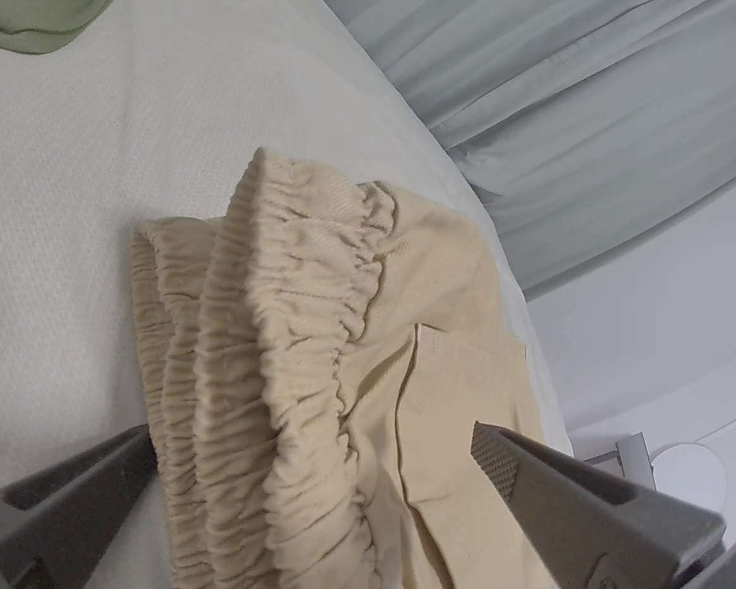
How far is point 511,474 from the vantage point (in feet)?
0.266

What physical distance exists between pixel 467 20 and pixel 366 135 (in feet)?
3.082

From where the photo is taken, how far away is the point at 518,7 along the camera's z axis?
2.653 ft

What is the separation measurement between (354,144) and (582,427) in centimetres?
238.0

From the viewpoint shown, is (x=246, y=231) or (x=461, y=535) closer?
(x=246, y=231)

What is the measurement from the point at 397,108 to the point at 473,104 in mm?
590

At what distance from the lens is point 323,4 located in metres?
0.726

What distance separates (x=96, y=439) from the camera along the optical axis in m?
0.057

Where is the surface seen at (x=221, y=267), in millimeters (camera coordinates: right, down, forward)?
(-28, -5, 59)

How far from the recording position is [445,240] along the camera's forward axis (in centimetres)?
10.5

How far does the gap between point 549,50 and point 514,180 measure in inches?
22.50

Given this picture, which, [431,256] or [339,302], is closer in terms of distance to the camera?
[339,302]

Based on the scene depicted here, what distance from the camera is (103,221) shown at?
76mm

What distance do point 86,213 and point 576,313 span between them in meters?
2.320

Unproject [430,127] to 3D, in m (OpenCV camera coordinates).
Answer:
(0.255, -0.631, 1.168)

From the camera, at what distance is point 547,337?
2.001 m

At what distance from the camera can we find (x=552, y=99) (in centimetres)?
109.1

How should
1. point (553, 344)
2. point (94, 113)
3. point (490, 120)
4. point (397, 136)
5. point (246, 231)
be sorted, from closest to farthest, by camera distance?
point (246, 231) → point (94, 113) → point (397, 136) → point (490, 120) → point (553, 344)

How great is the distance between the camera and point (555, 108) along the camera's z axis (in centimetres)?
110.1

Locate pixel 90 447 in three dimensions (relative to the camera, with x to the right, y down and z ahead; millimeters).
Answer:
(-64, 39, 57)

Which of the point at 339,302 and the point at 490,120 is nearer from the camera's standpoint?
the point at 339,302

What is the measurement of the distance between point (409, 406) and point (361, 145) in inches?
10.07

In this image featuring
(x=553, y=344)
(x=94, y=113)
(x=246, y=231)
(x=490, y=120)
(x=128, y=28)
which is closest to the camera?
(x=246, y=231)
